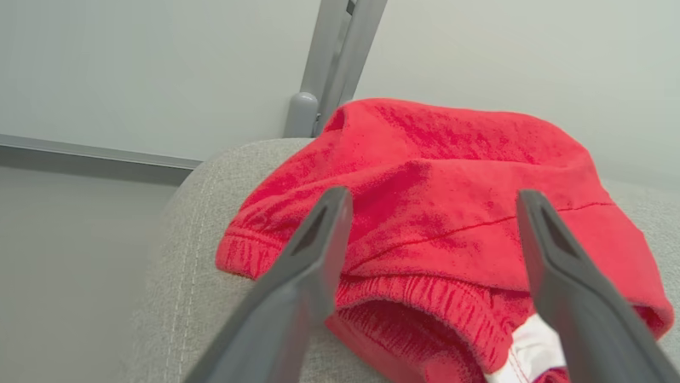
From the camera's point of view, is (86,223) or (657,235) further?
(86,223)

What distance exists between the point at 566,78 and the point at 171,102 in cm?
60.4

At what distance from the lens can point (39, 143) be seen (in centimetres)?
64.9

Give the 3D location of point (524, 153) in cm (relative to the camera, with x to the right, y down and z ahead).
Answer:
(9.1, -1.9, 19.4)

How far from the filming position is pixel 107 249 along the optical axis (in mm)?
638

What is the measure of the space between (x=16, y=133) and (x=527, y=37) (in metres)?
0.73

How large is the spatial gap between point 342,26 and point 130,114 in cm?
31.8

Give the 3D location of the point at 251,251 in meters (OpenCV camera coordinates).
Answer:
(-0.034, 0.024, 0.178)

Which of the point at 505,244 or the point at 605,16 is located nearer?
the point at 505,244

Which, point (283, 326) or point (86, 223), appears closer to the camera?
point (283, 326)

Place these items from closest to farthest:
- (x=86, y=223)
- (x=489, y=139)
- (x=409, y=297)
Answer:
(x=409, y=297) < (x=489, y=139) < (x=86, y=223)

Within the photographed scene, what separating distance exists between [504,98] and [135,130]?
561mm

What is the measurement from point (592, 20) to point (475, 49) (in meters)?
0.19

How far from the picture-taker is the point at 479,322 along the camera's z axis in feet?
0.46

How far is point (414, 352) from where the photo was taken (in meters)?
0.17

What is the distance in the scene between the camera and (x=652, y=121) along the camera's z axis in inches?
27.68

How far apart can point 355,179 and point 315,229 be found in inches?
3.11

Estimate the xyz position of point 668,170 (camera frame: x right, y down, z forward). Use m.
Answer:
(0.722, -0.043, 0.806)

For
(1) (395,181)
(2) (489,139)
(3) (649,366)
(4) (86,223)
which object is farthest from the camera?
(4) (86,223)

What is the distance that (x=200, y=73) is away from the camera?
0.59 meters

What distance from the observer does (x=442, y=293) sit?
0.474 ft

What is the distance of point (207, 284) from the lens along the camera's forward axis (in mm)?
261

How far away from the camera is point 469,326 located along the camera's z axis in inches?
5.52
